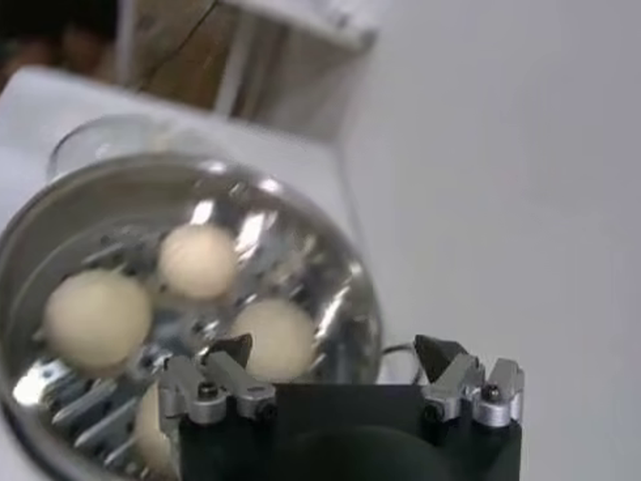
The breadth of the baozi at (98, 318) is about 7.5 cm.
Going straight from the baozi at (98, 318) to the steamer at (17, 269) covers 7.2 cm.
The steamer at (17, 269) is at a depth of 32.1 cm.
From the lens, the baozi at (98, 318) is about 31.8 cm away.
